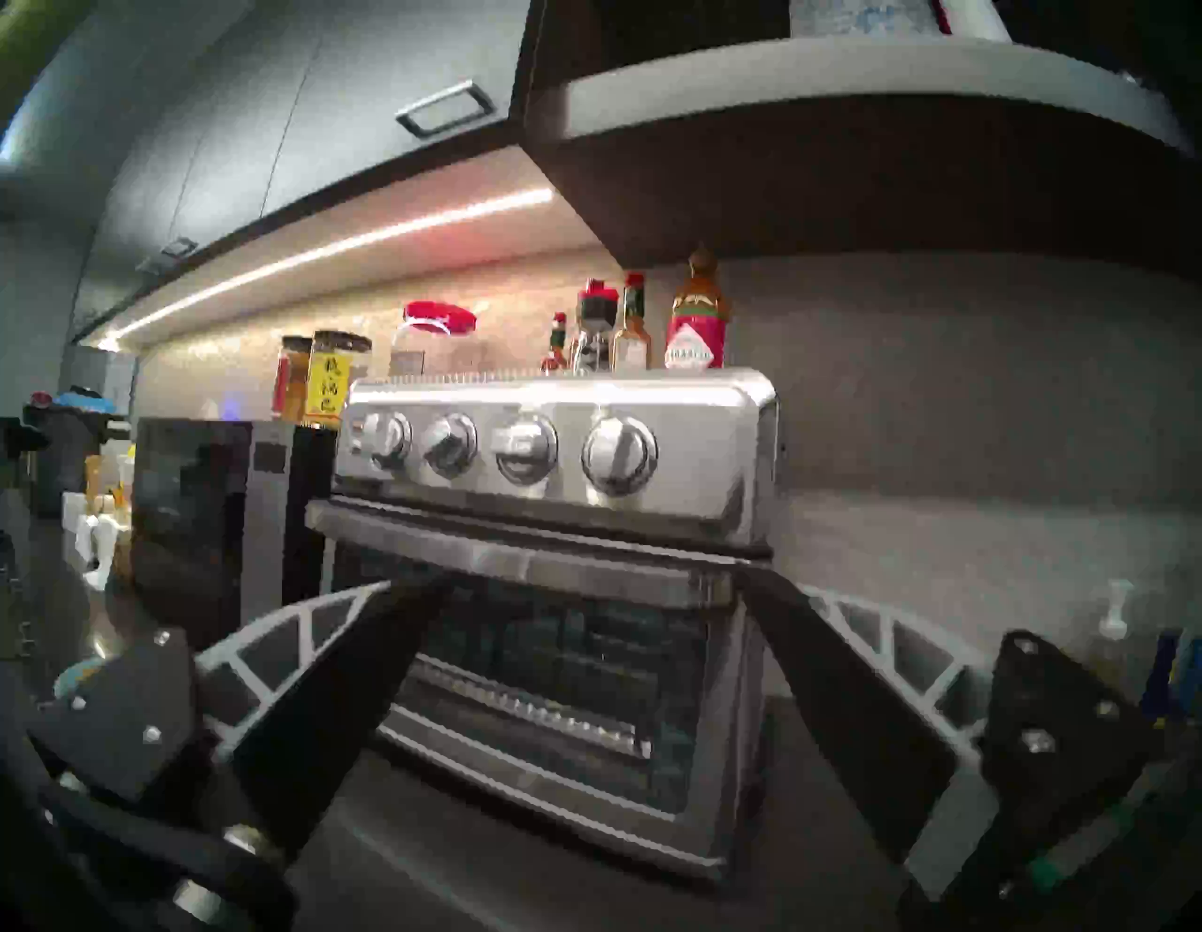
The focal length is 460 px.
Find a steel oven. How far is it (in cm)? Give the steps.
Location: (590, 512)
Edge pixels: (525, 805), (547, 376)
Apparent size = sqrt((547 - 525)^2 + (805 - 376)^2) = 430 px
Physical size ≈ 30.4 cm
Depth = focal length * physical size / apparent size = 460 * 30.4 / 430 = 32.5 cm
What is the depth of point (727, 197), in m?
0.504
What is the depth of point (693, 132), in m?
0.404
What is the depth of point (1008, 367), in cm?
49.8
